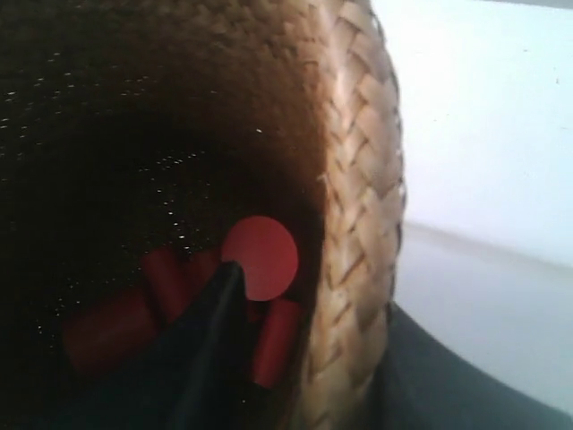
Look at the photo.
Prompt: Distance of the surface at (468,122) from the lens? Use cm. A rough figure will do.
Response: 42 centimeters

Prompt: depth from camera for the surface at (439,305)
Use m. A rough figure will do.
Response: 0.35 meters

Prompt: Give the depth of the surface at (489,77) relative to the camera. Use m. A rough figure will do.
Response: 0.44 meters

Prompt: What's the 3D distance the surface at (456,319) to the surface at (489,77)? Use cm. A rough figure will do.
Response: 24 centimeters

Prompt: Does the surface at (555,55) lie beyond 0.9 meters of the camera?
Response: no

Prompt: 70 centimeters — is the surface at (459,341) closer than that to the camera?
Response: yes

